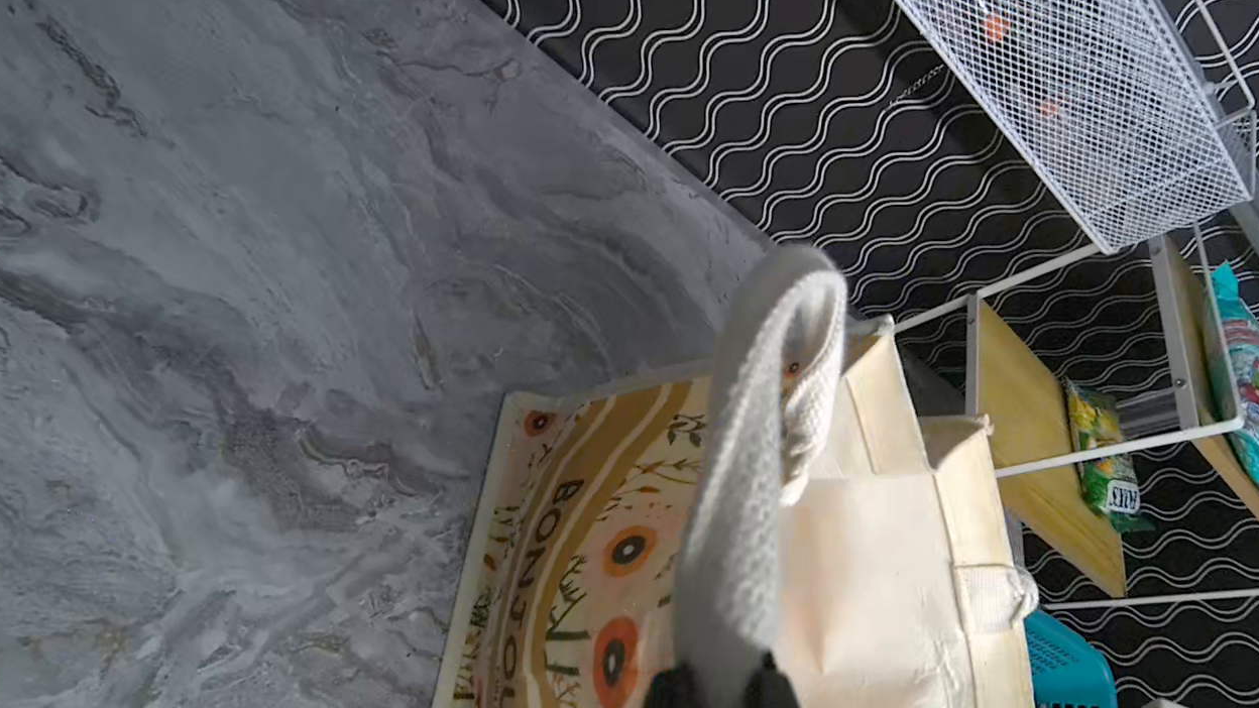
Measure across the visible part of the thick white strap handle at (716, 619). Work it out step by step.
Real size ≈ 1.4 cm
Edges: (673, 612), (776, 629)
Size in pixels = √((776 − 673)² + (629 − 612)²) = 104 px
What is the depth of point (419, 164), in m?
0.51
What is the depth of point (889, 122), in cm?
67.1
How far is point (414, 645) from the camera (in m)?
0.41
